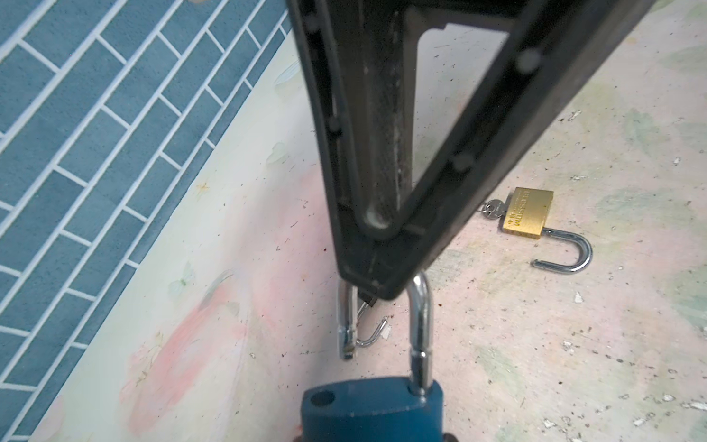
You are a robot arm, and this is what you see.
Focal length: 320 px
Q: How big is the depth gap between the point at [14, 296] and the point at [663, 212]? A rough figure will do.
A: approx. 8 inches
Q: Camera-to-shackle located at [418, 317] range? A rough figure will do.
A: approx. 3 inches
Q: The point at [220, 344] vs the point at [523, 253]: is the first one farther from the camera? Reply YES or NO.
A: YES
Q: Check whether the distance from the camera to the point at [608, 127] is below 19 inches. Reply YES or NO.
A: YES
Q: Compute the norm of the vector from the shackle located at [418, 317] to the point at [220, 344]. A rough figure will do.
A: approx. 12 inches
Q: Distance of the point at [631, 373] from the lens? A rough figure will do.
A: approx. 6 inches
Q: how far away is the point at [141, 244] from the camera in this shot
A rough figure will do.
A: approx. 20 inches
